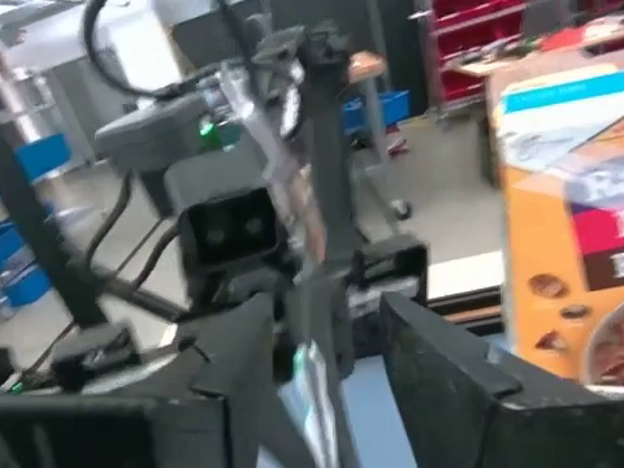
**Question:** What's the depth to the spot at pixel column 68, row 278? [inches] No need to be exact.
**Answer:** 20 in

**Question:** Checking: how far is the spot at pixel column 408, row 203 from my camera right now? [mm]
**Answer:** 3020 mm

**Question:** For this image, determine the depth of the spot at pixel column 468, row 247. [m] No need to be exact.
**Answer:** 2.32 m

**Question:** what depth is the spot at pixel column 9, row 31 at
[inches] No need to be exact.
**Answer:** 151 in

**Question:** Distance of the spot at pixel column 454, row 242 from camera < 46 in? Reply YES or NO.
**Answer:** NO

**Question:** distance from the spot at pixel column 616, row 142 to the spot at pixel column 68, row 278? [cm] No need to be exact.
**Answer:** 57 cm

